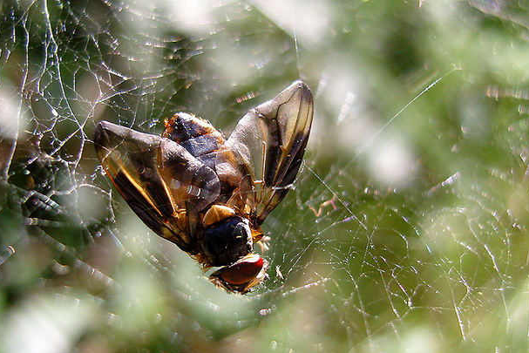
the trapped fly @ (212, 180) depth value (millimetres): 39
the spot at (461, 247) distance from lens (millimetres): 49
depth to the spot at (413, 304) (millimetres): 50
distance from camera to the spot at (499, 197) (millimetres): 53
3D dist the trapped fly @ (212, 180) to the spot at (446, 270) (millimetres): 20
